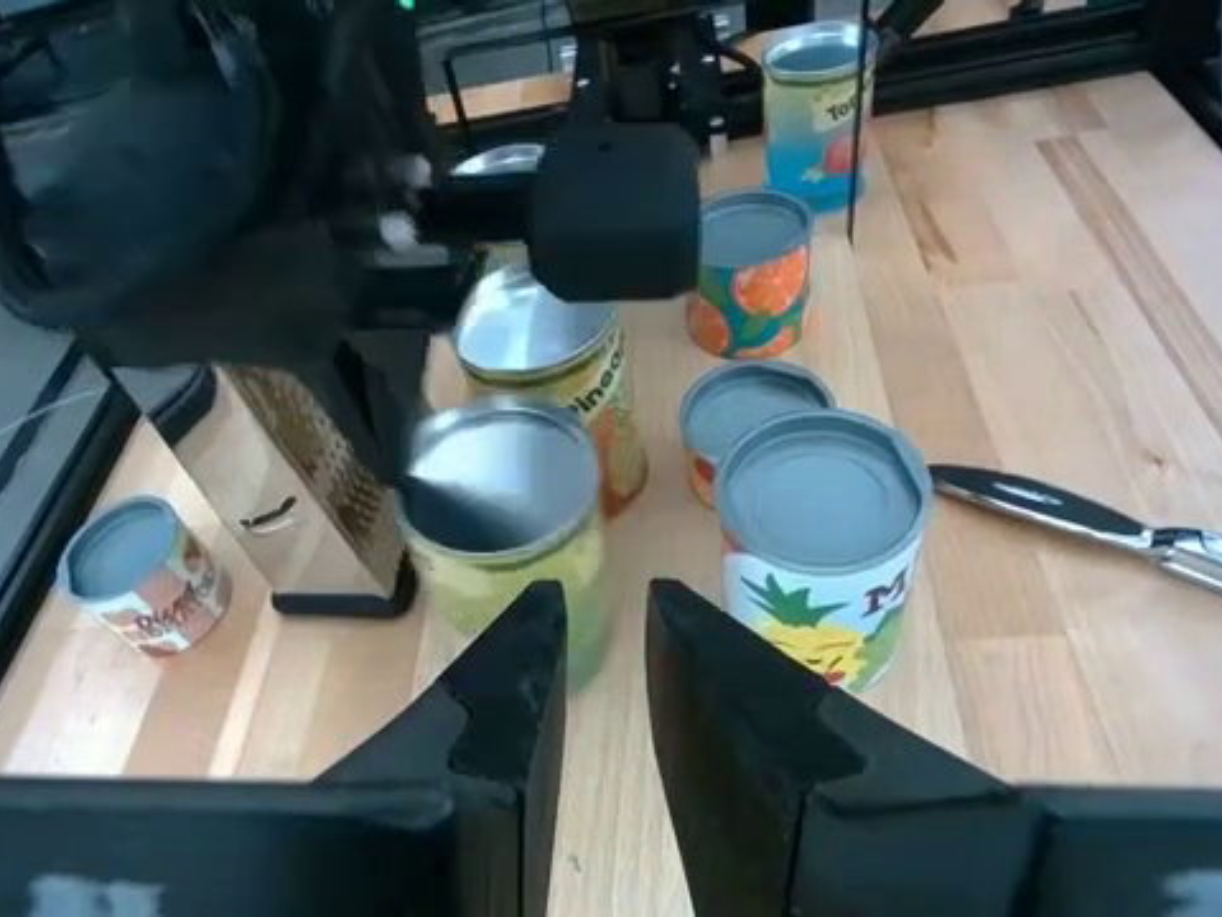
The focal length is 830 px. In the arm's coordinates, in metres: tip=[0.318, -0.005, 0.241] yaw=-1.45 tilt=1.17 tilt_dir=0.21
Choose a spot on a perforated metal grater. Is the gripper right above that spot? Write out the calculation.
Perforated metal grater: at (301, 485)
Where the gripper would land: below the picture
Offset right in the picture ≈ -0.135 m
Offset up in the picture ≈ 0.185 m
Picture right, in the arm's axes = (cos(yaw), sin(yaw)) = (cos(-1.45), sin(-1.45)) = (0.121, -0.993)
Picture up, in the arm's axes = (-sin(yaw), cos(yaw)) = (0.993, 0.121)
Move = offset right * picture right + offset up * picture up = -0.135 * (0.121, -0.993) + 0.185 * (0.993, 0.121) = (0.167, 0.156) m
Goal = tip + move = (0.318, -0.005) + (0.167, 0.156) = (0.485, 0.151) m
Distance to move = sqrt(0.167^2 + 0.156^2) = 0.229 m
Lined up (within 0.02 m)? 0.229 >= 0.02, so no
